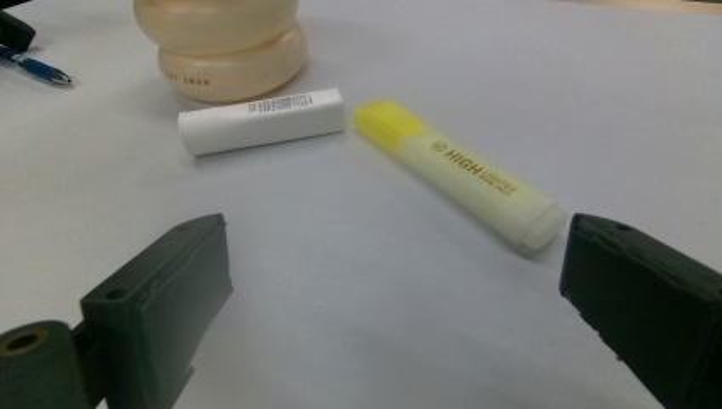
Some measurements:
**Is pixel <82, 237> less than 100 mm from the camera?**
no

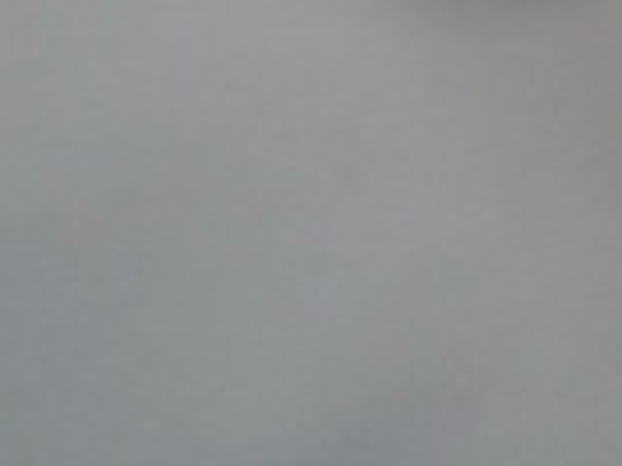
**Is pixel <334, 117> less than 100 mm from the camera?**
no

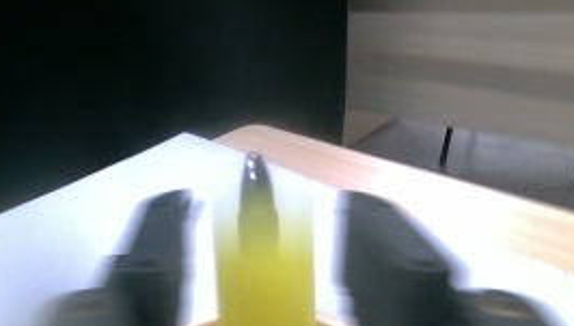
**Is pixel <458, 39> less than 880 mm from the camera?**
no

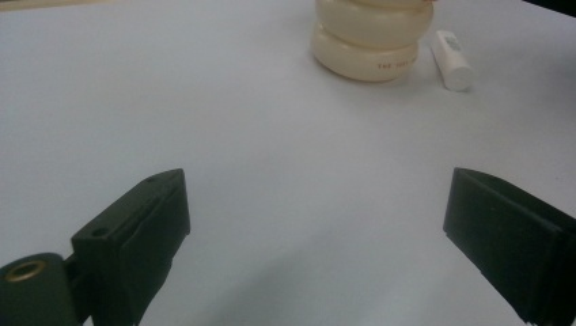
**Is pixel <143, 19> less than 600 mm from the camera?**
yes

